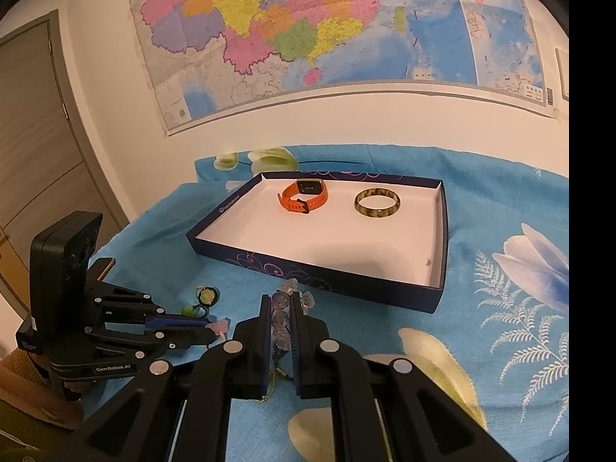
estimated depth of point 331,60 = 31 cm
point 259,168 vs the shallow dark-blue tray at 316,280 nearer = the shallow dark-blue tray at 316,280
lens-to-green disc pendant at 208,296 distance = 23 cm
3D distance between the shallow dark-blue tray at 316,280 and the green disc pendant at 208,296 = 11 cm
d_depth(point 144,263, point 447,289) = 16 cm
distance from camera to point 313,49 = 31 cm
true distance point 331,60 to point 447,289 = 37 cm
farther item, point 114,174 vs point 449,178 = point 114,174
